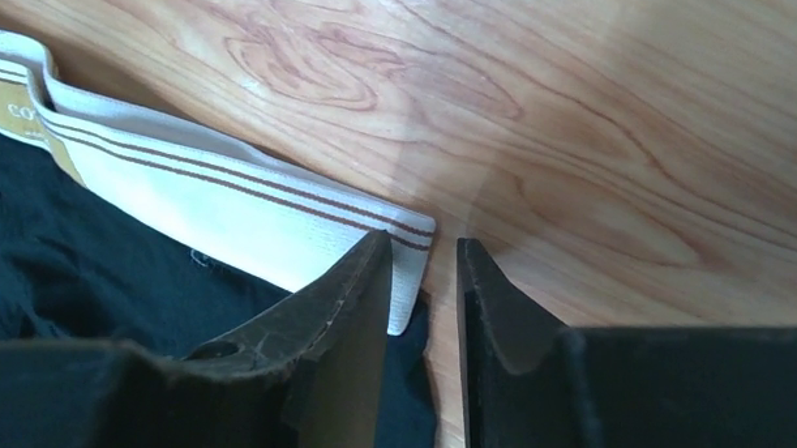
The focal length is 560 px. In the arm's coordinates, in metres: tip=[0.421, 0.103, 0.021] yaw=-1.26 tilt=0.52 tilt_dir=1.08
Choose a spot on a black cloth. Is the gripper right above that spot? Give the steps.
Black cloth: pixel (60, 269)
Spot straight below the gripper: (426, 239)
Gap right in the picture ≈ -0.170 m
Gap up in the picture ≈ -0.059 m
Picture right, in the arm's axes = (cos(yaw), sin(yaw)) = (cos(-1.26), sin(-1.26)) = (0.306, -0.952)
Picture up, in the arm's axes = (-sin(yaw), cos(yaw)) = (0.952, 0.306)
Move = gap right × picture right + gap up × picture up = -0.170 × (0.306, -0.952) + (-0.059) × (0.952, 0.306) = (-0.108, 0.144) m
New position = tip + move = (0.421, 0.103) + (-0.108, 0.144) = (0.313, 0.247) m
Distance to move = √((-0.108)² + 0.144²) = 0.180 m
Lined up (within 0.02 m)? 0.180 ≥ 0.02, so no
